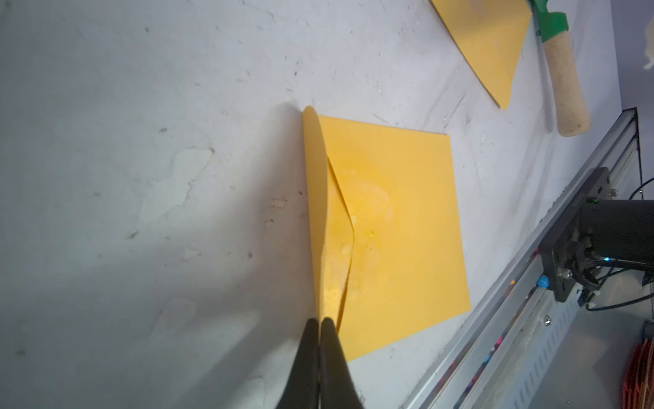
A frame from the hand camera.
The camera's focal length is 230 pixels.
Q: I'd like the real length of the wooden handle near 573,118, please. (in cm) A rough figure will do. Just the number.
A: 9
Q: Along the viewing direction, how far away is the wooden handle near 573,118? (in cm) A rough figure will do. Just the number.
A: 22
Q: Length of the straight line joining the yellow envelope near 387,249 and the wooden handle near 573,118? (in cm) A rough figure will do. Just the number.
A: 24
